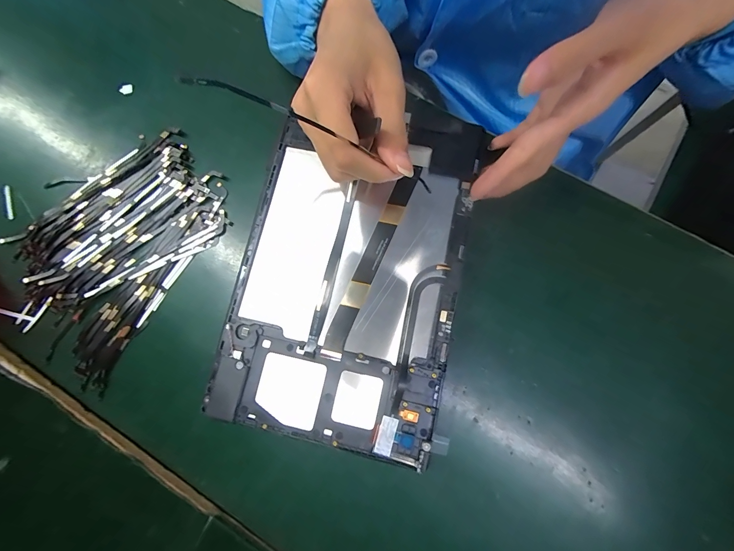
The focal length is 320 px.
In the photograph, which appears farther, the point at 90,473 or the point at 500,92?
the point at 500,92

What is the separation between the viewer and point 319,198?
0.339m

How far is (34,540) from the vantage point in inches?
8.79

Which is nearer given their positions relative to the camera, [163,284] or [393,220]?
[393,220]

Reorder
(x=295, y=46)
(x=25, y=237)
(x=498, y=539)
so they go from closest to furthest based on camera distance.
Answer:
1. (x=498, y=539)
2. (x=295, y=46)
3. (x=25, y=237)

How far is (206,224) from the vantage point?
0.850 ft

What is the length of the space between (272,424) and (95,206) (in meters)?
0.230

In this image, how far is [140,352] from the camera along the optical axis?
0.246 metres

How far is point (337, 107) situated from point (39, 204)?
0.901 feet

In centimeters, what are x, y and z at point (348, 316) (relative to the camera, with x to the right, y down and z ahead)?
(-1.2, 2.8, 21.9)

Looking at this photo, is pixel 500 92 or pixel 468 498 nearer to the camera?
pixel 468 498

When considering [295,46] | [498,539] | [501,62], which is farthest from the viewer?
[501,62]

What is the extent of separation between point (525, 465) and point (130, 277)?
32.4cm

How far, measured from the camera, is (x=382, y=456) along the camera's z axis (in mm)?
199

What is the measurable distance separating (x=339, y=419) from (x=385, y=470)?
0.056 metres

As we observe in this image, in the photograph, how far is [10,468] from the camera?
22.4cm

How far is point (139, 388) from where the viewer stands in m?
0.240

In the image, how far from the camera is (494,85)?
34.5 cm

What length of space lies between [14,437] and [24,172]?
0.212 meters

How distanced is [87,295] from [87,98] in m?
0.185

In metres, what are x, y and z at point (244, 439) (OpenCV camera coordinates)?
(-0.090, 0.120, 0.234)

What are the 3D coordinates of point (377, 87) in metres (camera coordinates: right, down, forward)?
(0.006, -0.110, 0.188)

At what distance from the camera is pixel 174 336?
0.247 meters
